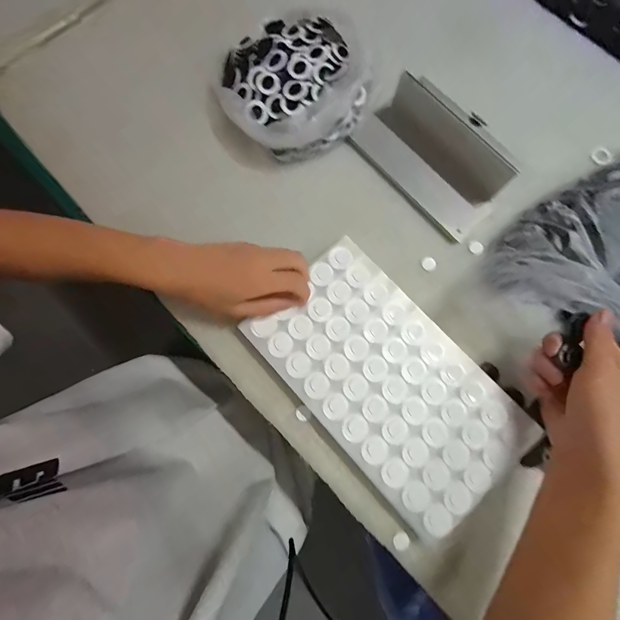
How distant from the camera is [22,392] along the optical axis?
383 mm

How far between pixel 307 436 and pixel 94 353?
312 millimetres

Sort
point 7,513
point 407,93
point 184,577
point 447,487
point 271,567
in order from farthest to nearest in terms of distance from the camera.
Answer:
point 271,567 > point 407,93 > point 447,487 > point 184,577 > point 7,513

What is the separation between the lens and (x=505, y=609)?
0.252m

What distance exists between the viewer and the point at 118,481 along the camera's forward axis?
27.7 centimetres

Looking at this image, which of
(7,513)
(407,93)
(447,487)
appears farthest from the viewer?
(407,93)

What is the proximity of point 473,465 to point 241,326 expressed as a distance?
0.279 meters

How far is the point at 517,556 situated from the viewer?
27.0cm

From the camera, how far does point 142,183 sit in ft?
1.446

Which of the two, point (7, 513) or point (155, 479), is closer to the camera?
point (7, 513)

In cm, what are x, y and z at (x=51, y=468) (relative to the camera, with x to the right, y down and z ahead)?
(-19.1, 11.7, 23.3)

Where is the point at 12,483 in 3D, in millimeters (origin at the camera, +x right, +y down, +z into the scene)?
(-197, 115, 209)

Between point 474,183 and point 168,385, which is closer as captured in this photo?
point 474,183

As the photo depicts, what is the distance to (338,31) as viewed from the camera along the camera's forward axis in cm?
38.9

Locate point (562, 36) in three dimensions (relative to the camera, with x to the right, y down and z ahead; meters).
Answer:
(0.344, -0.373, 0.430)

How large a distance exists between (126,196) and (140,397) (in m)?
0.279

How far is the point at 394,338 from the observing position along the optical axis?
13.42 inches

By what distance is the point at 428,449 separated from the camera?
321 mm

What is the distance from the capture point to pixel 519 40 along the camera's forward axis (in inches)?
16.81

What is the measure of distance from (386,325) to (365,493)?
0.181 meters

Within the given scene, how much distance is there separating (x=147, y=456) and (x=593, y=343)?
1.493 feet

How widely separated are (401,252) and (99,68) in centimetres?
45.7

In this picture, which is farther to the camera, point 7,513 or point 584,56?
point 584,56
